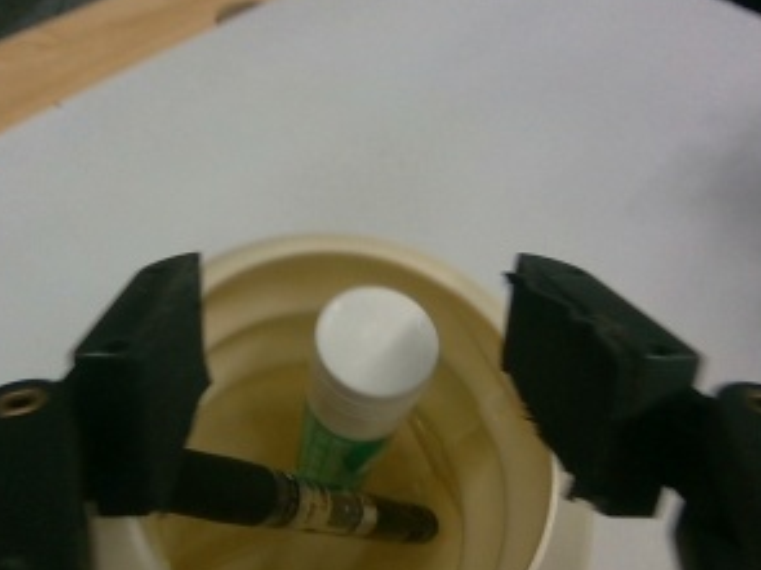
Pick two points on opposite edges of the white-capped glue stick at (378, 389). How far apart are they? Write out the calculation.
True size ≈ 2.1 cm
Edge pixels: (314, 381), (419, 395)
Apparent size = sqrt((419 - 314)^2 + (395 - 381)^2) = 106 px
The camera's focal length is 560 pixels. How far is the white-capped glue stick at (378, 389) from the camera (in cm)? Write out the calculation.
Distance from the camera = focal length * true size / apparent size = 560 * 2.1 / 106 = 11.1 cm
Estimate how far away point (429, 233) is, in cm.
25.9
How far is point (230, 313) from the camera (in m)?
0.130
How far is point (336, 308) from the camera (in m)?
0.117
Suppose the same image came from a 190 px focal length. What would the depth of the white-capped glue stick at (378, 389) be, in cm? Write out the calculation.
Distance from the camera = focal length * true size / apparent size = 190 * 2.1 / 106 = 3.8 cm
